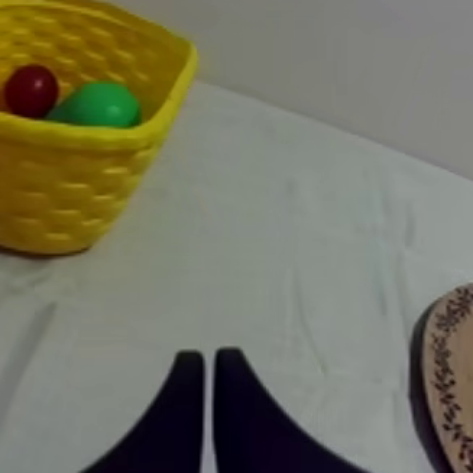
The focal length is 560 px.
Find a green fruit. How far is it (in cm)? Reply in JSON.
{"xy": [100, 104], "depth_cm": 41.1}
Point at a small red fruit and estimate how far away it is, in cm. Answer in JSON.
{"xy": [32, 83], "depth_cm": 44.5}
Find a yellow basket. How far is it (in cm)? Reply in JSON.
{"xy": [29, 180], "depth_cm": 30.3}
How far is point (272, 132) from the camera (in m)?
0.59
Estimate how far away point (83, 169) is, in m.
0.30
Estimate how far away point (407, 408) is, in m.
0.34
